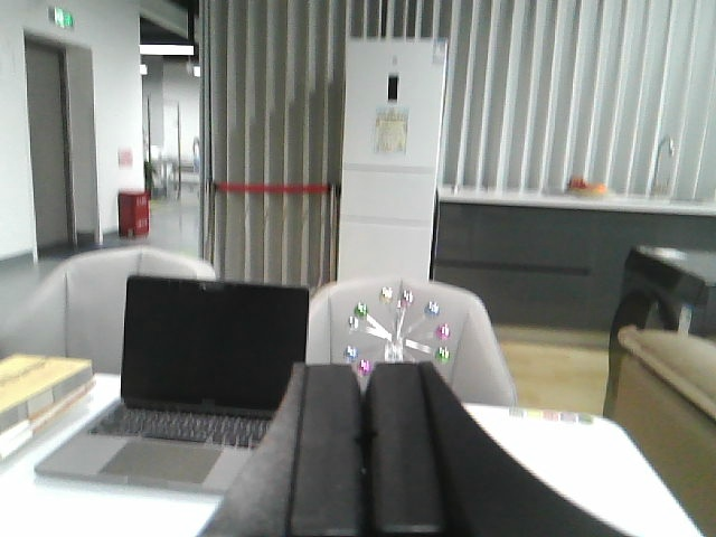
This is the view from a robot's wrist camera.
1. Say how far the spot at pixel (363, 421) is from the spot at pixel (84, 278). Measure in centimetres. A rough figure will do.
132 cm
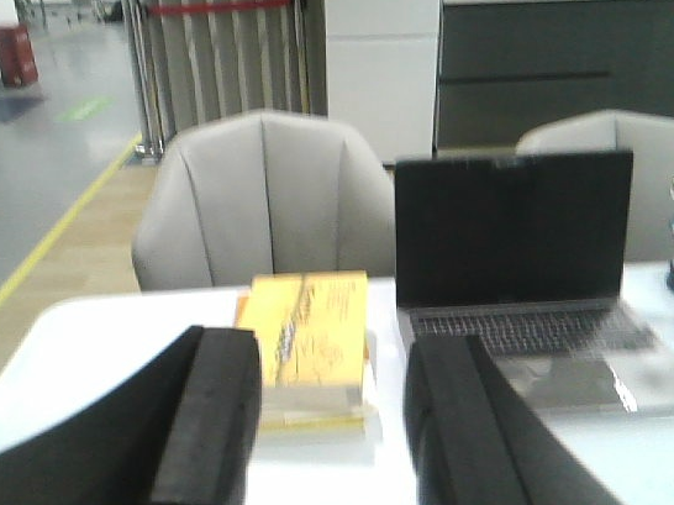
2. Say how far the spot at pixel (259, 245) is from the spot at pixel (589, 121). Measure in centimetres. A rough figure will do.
63 cm
